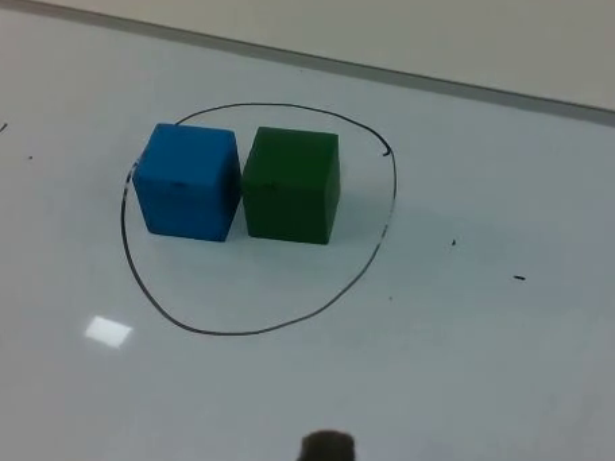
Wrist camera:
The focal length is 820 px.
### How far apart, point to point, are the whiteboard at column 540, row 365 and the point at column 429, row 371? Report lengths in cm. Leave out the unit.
5.9

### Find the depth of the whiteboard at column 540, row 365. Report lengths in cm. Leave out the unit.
43.8

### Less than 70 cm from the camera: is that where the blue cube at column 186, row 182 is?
yep

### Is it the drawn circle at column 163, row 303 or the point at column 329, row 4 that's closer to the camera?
drawn circle at column 163, row 303

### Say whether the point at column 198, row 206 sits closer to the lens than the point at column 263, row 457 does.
nope

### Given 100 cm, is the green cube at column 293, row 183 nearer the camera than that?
yep

